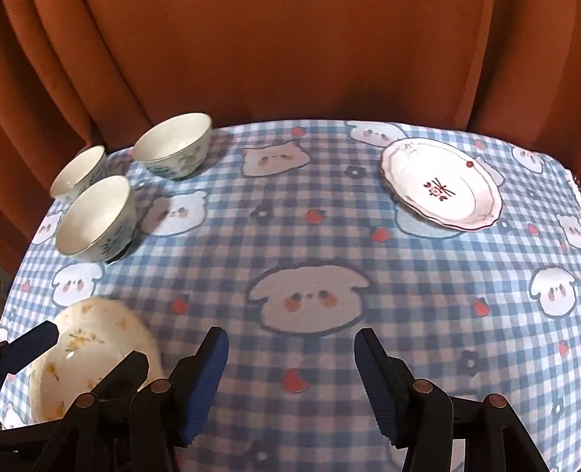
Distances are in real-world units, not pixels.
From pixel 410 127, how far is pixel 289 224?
296 millimetres

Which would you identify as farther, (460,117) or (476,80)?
(460,117)

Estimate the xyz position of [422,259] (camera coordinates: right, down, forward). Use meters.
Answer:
(0.145, 0.024, 0.271)

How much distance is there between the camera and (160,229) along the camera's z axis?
0.328 meters

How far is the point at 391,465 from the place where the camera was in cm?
15.1

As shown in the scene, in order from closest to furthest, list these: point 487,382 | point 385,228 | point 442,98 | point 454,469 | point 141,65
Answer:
point 454,469
point 487,382
point 385,228
point 141,65
point 442,98

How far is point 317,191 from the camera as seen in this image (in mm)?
343

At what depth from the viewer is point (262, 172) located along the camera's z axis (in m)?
0.375

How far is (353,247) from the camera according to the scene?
0.287m

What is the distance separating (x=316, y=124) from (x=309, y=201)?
0.594 feet

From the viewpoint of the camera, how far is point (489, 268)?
10.00 inches

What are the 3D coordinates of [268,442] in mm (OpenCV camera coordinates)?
(-19, 171, 175)

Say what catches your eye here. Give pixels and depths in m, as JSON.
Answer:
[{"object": "orange curtain", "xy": [292, 46], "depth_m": 0.336}, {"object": "pink-rimmed plate", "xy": [441, 189], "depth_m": 0.326}]

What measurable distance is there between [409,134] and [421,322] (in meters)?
0.329

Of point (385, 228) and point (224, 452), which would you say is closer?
point (224, 452)

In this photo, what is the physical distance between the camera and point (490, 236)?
0.930 ft

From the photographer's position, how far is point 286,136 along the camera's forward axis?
0.430 meters

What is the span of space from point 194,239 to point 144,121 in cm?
31.1
